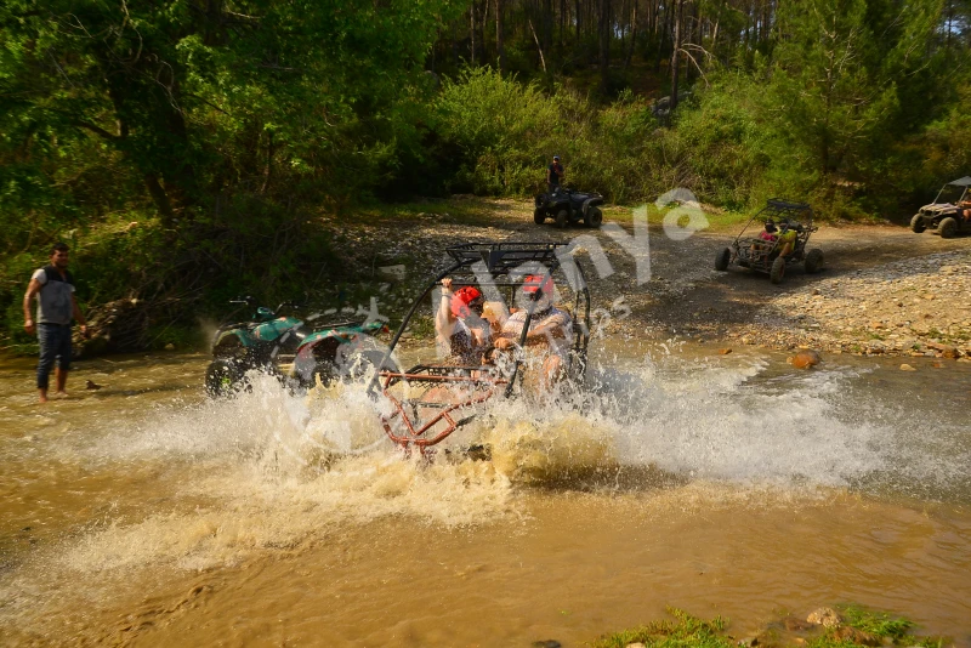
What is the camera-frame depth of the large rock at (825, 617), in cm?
397.2
